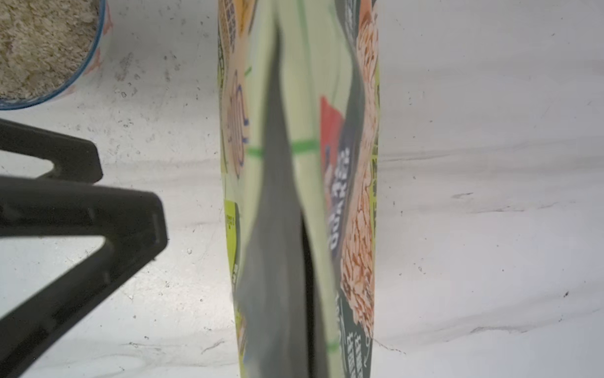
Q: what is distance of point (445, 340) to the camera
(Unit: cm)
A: 26.7
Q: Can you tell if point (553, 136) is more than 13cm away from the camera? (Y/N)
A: Y.
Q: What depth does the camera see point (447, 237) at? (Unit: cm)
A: 26.1
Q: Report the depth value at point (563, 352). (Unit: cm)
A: 27.3
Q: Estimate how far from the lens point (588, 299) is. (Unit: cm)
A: 27.0
